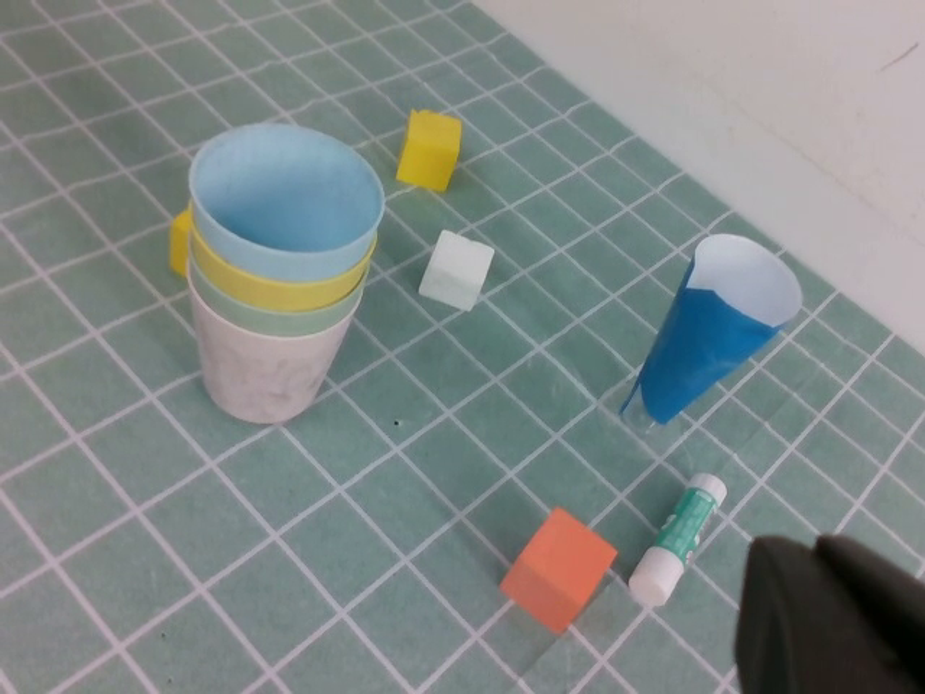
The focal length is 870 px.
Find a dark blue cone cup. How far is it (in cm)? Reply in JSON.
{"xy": [707, 339], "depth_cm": 41.7}
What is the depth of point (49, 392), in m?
0.420
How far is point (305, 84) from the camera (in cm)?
61.6
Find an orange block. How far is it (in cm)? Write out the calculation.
Position in the image: (561, 570)
Edge pixels: (528, 612), (589, 530)
Size in pixels = sqrt((589 - 528)**2 + (612 - 530)**2) = 102 px
Actual size ~ 4.8 cm
Depth = focal length * actual size / size in pixels = 870 * 4.8 / 102 = 40.9 cm
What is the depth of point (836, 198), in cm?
61.2
